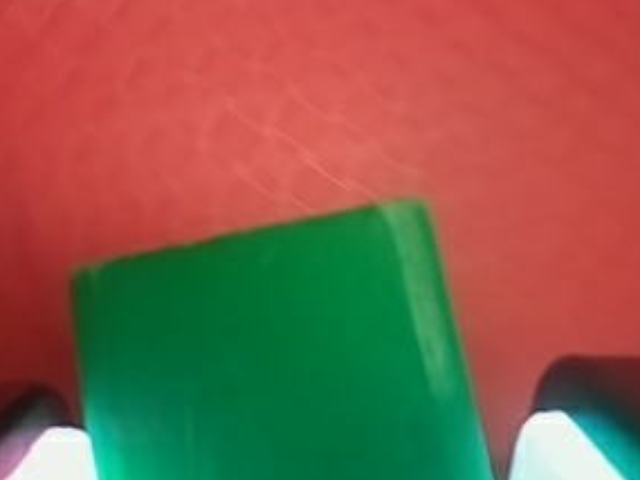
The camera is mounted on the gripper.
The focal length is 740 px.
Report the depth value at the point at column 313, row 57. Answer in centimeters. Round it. Around 12 centimeters
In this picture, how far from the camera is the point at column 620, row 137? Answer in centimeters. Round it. Around 13 centimeters
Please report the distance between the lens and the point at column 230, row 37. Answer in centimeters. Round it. Around 12 centimeters
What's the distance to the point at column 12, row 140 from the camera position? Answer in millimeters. Around 111 millimeters
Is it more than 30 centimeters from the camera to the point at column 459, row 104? No
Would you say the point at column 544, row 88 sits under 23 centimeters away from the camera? Yes
